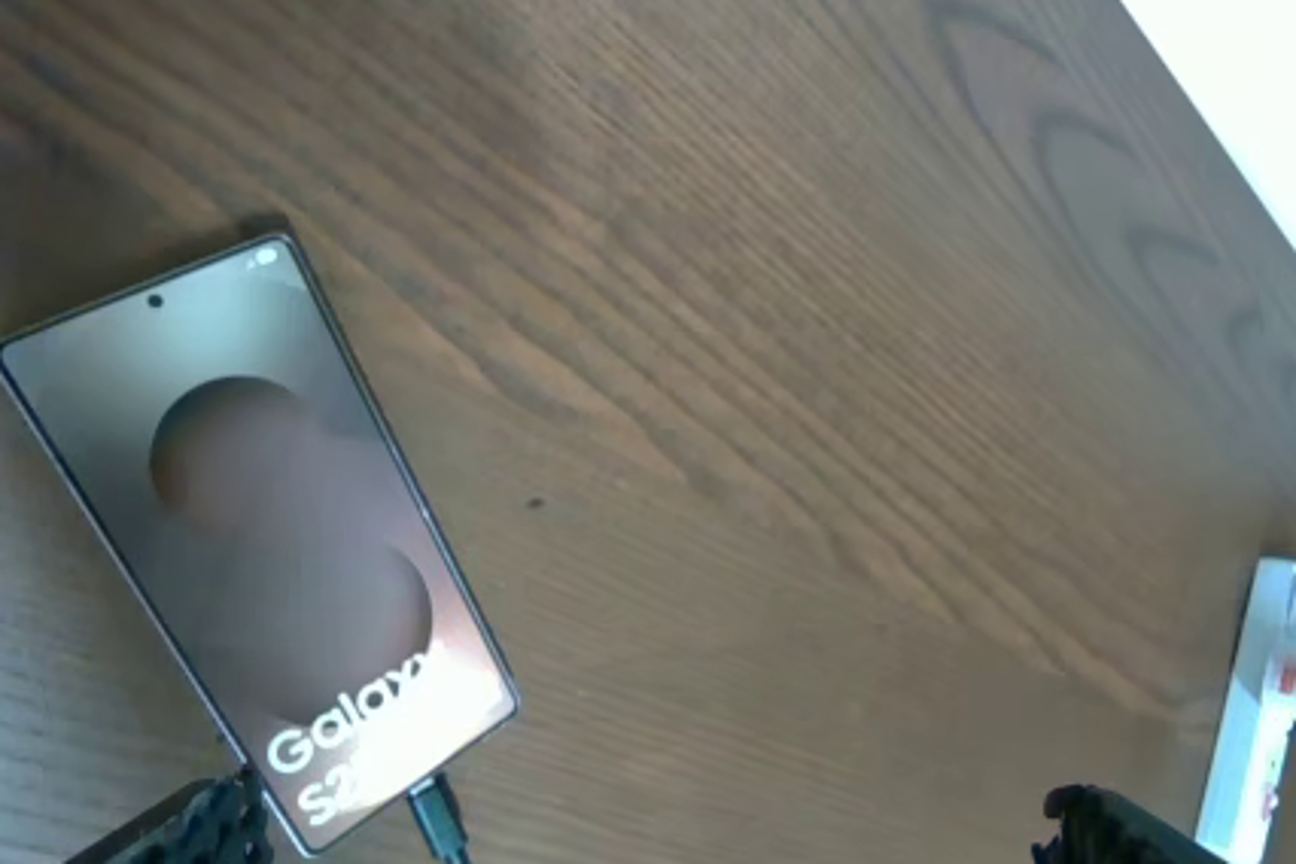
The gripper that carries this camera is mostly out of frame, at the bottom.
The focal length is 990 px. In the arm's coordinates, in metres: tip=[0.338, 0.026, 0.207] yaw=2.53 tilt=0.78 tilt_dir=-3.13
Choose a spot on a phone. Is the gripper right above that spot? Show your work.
Phone: at (193, 393)
Going straight down, the gripper lands at: (178, 593)
Error right in the picture ≈ 0.003 m
Error up in the picture ≈ 0.052 m
Picture right, in the arm's axes = (cos(yaw), sin(yaw)) = (cos(2.53), sin(2.53)) = (-0.819, 0.574)
Picture up, in the arm's axes = (-sin(yaw), cos(yaw)) = (-0.574, -0.819)
Move = error right × picture right + error up × picture up = 0.003 × (-0.819, 0.574) + 0.052 × (-0.574, -0.819) = (-0.032, -0.041) m
New position = tip + move = (0.338, 0.026) + (-0.032, -0.041) = (0.306, -0.015) m
Length of the move = √((-0.032)² + (-0.041)²) = 0.052 m
Lined up (within 0.02 m)? 0.052 ≥ 0.02, so no
